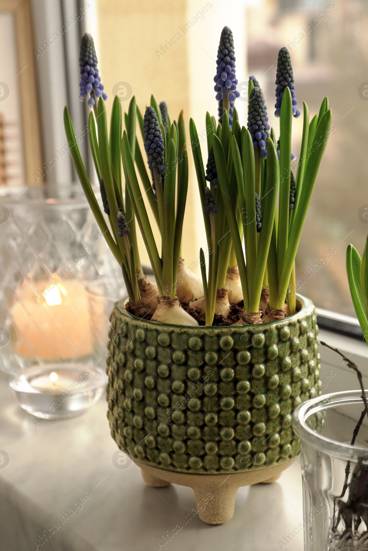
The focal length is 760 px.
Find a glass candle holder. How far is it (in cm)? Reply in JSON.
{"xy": [58, 389], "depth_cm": 65.9}
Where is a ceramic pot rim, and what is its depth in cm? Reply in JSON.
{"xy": [257, 328], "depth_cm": 45.3}
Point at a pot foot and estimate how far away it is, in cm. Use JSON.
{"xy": [215, 501], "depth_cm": 49.2}
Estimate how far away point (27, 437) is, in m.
0.631
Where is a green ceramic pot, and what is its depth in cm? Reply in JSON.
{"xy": [210, 389], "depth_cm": 45.1}
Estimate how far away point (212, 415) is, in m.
0.453
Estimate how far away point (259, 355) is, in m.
0.452
